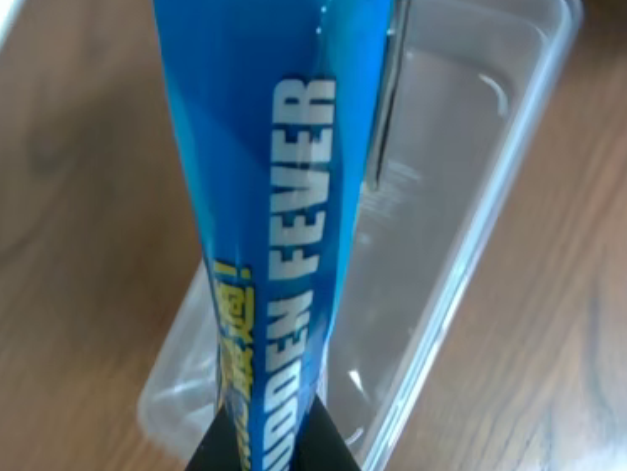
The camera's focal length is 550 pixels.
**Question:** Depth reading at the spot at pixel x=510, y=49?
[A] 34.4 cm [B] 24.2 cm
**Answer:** A

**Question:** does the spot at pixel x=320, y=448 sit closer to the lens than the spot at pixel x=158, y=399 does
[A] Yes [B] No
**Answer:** A

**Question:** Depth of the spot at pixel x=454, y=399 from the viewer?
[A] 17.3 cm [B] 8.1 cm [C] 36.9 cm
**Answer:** C

